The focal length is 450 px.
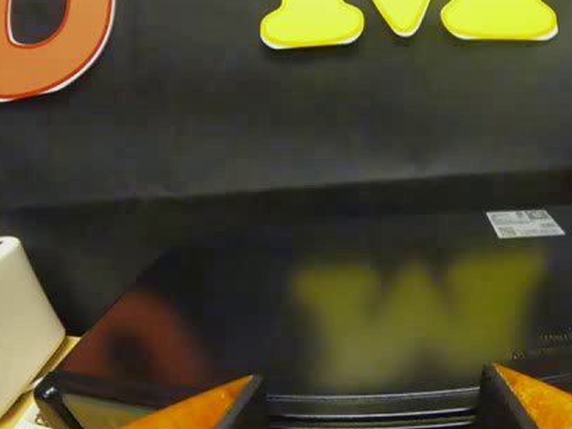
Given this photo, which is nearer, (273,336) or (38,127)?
(273,336)

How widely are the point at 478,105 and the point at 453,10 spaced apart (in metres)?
0.11

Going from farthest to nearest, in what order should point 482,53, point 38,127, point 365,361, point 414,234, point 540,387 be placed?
1. point 38,127
2. point 482,53
3. point 414,234
4. point 365,361
5. point 540,387

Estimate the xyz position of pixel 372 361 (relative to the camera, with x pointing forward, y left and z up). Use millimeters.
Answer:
(155, -30, -63)

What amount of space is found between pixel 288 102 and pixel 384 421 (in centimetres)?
35.0

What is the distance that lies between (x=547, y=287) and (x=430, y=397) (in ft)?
0.30

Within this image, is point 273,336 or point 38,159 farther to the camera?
point 38,159

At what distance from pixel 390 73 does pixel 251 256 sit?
25.7cm

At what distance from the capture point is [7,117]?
457 millimetres

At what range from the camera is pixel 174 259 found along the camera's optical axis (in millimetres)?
267

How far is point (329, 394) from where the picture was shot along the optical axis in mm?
142

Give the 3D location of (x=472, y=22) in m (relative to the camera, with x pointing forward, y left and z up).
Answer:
(0.372, -0.175, 0.216)

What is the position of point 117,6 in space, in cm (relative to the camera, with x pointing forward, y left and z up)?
(40.9, 19.4, 24.7)

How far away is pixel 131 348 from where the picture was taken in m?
0.18

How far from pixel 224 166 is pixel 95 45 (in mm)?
215

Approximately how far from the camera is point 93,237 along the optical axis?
0.48m

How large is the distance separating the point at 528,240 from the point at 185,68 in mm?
359

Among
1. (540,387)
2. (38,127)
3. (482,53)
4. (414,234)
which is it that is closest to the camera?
(540,387)

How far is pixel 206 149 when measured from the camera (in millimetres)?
437

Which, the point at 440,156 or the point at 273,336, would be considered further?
the point at 440,156

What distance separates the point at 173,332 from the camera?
193 millimetres

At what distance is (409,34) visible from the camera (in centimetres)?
38.3

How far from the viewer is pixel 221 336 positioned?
185 mm
